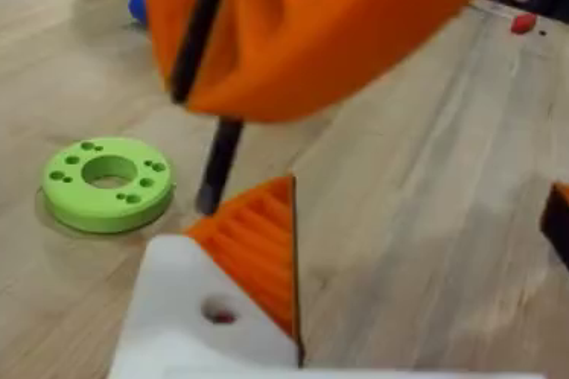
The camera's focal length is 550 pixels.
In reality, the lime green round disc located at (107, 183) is nine centimetres wide.
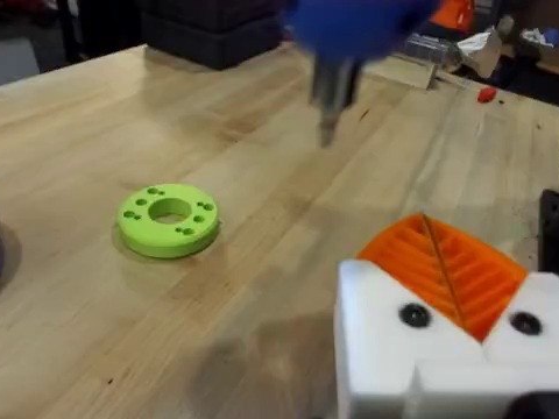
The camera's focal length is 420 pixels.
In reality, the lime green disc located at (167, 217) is nine centimetres wide.
